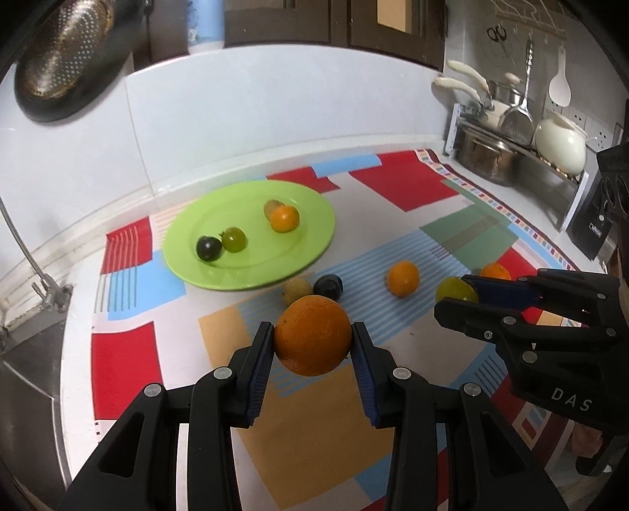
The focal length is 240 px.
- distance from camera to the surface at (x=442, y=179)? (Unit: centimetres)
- 43.2 cm
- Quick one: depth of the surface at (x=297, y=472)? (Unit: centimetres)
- 11.9 cm
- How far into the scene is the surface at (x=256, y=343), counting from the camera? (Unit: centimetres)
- 9.5 cm
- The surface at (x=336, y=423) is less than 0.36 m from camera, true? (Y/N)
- Y
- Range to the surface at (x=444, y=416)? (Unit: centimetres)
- 6.0 cm
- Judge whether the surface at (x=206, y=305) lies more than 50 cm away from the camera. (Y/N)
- N
